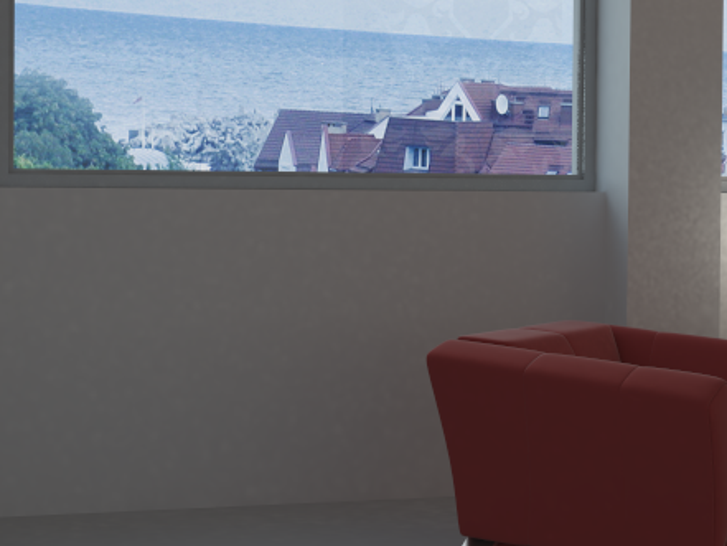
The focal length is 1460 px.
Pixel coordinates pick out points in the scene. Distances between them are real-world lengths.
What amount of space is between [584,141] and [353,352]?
1.30 meters

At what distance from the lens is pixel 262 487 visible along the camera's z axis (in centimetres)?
559

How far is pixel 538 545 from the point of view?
14.4 ft

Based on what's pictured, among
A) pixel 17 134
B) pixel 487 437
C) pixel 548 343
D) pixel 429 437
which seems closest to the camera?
pixel 487 437

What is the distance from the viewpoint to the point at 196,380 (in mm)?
5493

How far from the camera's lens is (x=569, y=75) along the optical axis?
5977mm

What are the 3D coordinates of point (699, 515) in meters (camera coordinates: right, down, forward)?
(0.93, 0.67, 4.12)

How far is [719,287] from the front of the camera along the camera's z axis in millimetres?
5848

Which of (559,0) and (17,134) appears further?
(559,0)

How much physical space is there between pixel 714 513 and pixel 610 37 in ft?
7.78

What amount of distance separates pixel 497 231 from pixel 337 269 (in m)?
0.67

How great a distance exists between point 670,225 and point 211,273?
1.80 metres

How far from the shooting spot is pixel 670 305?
579cm

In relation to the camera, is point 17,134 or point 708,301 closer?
point 17,134

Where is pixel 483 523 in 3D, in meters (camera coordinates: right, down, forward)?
(0.37, 0.76, 4.50)

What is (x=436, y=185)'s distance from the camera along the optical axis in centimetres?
581

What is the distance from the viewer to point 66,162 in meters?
5.44

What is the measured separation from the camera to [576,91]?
5.99 meters

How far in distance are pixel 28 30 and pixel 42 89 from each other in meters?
0.23

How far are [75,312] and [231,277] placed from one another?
60 centimetres

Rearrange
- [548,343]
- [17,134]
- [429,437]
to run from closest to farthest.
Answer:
1. [548,343]
2. [17,134]
3. [429,437]

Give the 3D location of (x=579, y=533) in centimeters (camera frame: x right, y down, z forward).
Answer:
(63, 76, 433)

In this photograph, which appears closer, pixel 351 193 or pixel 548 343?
pixel 548 343
